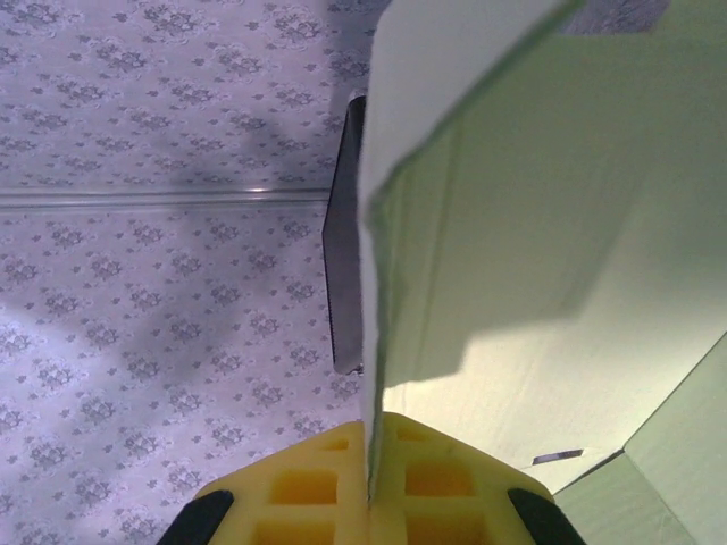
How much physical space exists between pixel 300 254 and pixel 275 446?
331mm

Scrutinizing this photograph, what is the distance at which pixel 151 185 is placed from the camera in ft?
2.542

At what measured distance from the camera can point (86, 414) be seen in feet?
2.241

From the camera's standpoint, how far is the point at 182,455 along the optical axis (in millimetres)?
689

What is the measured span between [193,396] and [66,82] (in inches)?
18.77

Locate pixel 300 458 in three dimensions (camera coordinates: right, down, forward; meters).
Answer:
(-0.011, 0.031, 0.074)

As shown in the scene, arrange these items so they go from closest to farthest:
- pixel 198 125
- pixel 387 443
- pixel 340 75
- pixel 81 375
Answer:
pixel 387 443 → pixel 340 75 → pixel 198 125 → pixel 81 375

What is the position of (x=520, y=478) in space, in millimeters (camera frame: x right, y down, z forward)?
(23, 31, 66)

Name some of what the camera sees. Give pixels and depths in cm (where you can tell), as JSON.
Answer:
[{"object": "card", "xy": [545, 227]}, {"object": "patterned wall", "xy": [136, 227], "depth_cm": 77.8}]

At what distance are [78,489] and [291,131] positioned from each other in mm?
621

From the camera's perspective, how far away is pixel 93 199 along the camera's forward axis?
766 mm

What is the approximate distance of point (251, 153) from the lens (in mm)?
713

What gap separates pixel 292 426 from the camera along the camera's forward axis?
729 millimetres

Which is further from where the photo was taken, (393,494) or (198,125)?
(198,125)

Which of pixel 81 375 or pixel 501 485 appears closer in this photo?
pixel 501 485

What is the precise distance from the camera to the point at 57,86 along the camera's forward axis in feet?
1.732

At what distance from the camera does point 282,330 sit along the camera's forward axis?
0.770 metres
